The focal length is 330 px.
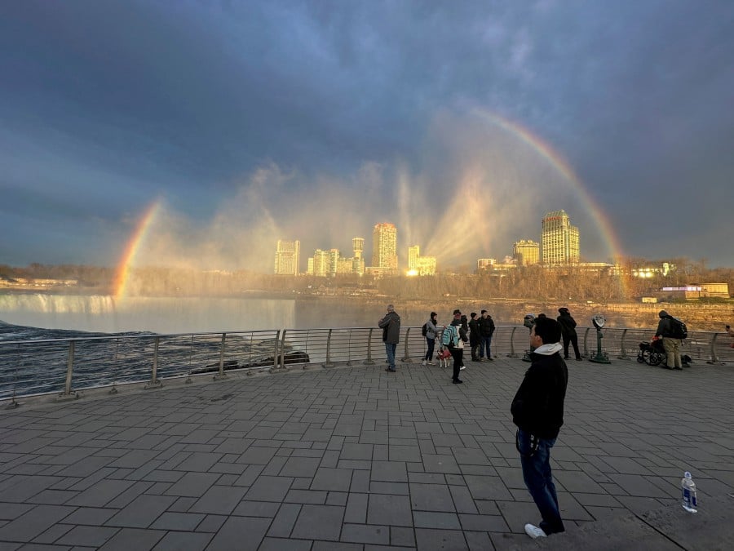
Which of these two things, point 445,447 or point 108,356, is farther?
point 108,356

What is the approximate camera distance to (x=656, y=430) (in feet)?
18.2

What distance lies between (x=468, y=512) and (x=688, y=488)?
1824 mm

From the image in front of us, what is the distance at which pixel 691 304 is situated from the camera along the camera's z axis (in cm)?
7400

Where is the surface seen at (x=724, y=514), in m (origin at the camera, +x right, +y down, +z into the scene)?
(2.83, 1.89, 2.58)

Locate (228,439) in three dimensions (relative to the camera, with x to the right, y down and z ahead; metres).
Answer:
(-2.06, 2.45, 4.87)

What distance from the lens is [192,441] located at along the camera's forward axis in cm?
480

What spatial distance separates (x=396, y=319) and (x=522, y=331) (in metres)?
12.9

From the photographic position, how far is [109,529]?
2.95 metres

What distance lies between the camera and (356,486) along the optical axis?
3.70 meters

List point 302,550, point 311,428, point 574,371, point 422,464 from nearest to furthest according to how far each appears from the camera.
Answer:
point 302,550, point 422,464, point 311,428, point 574,371

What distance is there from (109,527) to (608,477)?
537 centimetres

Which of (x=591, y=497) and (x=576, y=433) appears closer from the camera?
(x=591, y=497)

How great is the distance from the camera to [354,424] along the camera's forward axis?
5.55m

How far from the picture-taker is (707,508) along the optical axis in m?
2.73

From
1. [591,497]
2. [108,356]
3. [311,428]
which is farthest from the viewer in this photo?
[108,356]

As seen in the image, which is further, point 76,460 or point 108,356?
point 108,356

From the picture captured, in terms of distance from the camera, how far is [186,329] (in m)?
65.1

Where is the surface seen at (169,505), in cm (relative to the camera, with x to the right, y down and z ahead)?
(-200, 233, 331)

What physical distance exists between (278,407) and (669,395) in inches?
353

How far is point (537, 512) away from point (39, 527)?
185 inches

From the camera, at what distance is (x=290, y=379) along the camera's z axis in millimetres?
8602

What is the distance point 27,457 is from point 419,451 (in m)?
5.18
